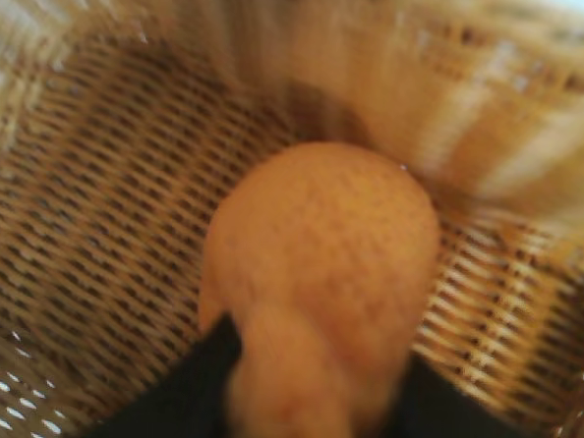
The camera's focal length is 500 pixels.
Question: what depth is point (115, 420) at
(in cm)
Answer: The depth is 7.1 cm.

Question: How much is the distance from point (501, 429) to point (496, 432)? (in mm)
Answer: Estimated: 2 mm.

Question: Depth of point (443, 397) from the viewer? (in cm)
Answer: I'd estimate 8.4 cm.

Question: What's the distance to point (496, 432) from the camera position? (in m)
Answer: Close to 0.071 m.

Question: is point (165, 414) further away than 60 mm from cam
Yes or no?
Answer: Yes

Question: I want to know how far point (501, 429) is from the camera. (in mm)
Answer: 72 mm.

